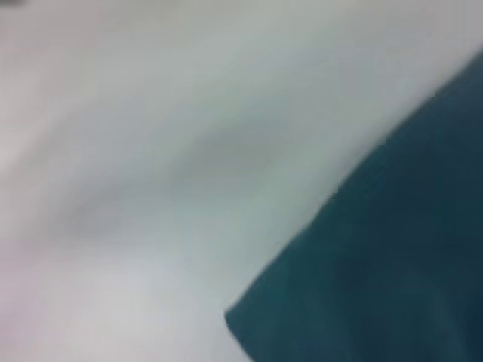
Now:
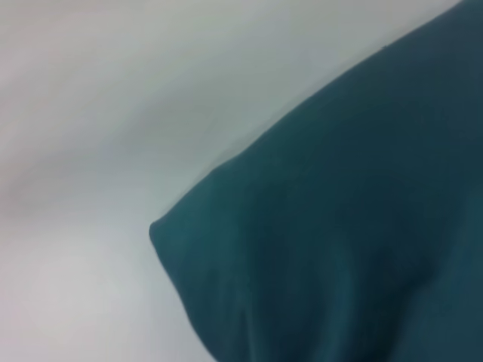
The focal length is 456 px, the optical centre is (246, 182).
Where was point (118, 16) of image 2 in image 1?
[176, 59]
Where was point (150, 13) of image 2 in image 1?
[206, 57]
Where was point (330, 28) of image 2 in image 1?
[375, 75]
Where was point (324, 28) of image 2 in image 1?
[370, 75]
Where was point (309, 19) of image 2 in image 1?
[356, 67]
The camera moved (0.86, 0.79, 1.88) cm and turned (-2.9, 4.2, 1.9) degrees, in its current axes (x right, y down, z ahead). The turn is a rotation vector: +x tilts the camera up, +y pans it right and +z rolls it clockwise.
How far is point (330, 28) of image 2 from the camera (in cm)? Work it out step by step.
In image 1: (375, 75)
Lens distortion: small
Corrected for the turn = (375, 75) rotated by (2.9, -4.2, -1.9) degrees = (337, 49)
Parallax in y = 49 − 28 = 21 px
Pixels from centre = 49 − 182 = -133 px
Depth = (focal length × move down − pixels from centre × move ahead) / parallax = (456 × 0.79 − (-133) × 1.88) / 21 = (360.24 − (-250.04)) / 21 = 610.28 / 21 = 29.1 cm
